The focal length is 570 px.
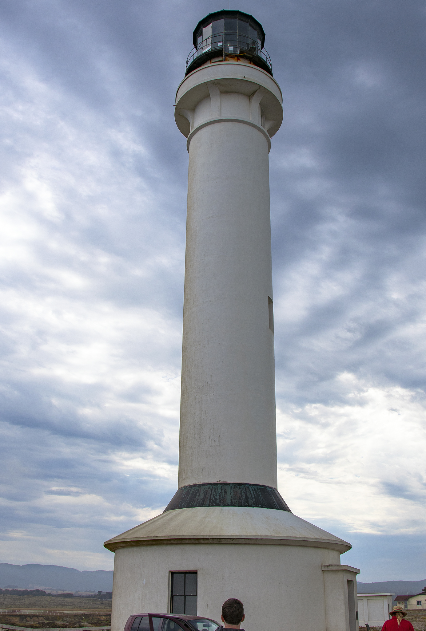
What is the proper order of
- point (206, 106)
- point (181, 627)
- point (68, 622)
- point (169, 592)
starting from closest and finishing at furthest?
point (181, 627)
point (169, 592)
point (206, 106)
point (68, 622)

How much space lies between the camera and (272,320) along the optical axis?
65.7 feet

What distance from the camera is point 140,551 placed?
1554cm

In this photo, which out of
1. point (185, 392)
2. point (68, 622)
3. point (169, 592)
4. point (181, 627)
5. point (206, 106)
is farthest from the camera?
point (68, 622)

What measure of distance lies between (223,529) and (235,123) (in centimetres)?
1418

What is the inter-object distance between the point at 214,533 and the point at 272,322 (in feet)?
26.0

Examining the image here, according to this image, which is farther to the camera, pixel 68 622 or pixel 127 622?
pixel 68 622

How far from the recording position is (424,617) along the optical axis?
41.4 meters

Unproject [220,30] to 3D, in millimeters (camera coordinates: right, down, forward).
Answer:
(351, -12328, 24441)

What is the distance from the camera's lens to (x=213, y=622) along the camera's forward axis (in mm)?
11029

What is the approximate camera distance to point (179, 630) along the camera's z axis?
10350 mm

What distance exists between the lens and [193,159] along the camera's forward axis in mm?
21429

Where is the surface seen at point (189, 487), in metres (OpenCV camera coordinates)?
(-0.70, 5.15, 17.14)

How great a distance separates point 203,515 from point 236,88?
15.2m

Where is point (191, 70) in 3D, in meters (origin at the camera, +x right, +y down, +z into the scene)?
(-0.88, -10.20, 23.61)

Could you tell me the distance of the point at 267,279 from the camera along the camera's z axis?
19.8 meters

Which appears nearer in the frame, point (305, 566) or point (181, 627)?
point (181, 627)

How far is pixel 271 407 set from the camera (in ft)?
60.7

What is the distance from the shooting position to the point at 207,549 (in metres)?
14.5

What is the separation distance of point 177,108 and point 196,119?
1114 millimetres

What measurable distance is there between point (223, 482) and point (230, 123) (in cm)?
1282

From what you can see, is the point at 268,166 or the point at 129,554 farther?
the point at 268,166

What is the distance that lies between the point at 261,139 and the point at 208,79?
2946 mm
